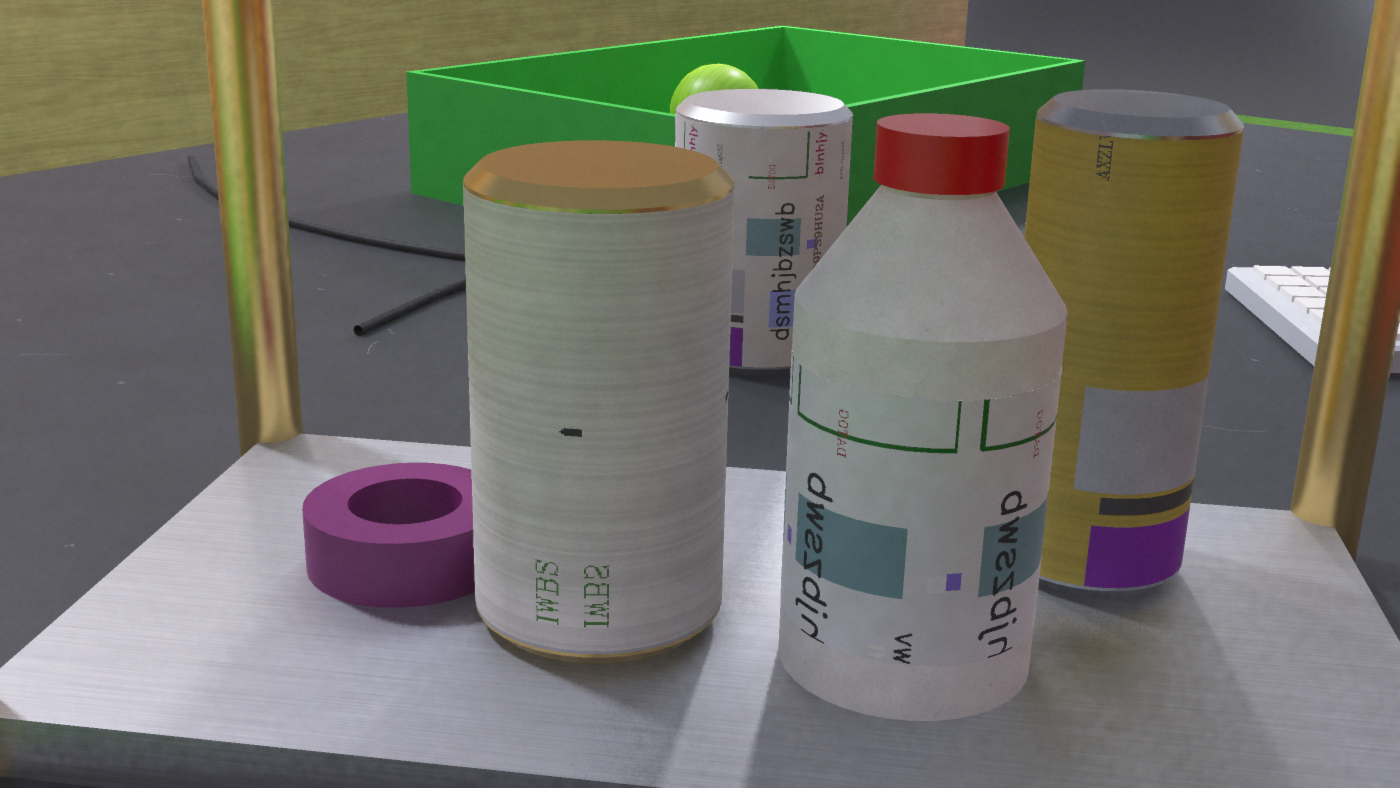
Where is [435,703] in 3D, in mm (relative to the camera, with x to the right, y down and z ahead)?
(-64, 74, 371)

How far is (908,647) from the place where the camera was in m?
0.362

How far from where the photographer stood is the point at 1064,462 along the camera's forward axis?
16.49 inches

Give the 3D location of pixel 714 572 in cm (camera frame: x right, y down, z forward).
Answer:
(0.4, 4.6, 40.0)

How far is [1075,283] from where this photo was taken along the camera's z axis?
1.323 ft

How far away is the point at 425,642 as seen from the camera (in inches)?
15.71

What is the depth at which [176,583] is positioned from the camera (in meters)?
0.427

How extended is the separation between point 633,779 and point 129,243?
0.595 meters

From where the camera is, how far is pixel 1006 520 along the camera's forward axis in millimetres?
357

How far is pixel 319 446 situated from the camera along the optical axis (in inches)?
20.62

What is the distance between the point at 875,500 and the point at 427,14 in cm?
420.4

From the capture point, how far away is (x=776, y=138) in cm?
61.5

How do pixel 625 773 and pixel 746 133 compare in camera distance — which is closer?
pixel 625 773

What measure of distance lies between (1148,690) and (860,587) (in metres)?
0.083

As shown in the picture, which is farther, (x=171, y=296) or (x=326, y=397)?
(x=171, y=296)

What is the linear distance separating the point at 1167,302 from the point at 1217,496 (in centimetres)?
16.7

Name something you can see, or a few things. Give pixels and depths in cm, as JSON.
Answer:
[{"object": "bottle", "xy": [920, 437], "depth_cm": 34.5}]

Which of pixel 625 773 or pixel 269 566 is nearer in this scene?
pixel 625 773
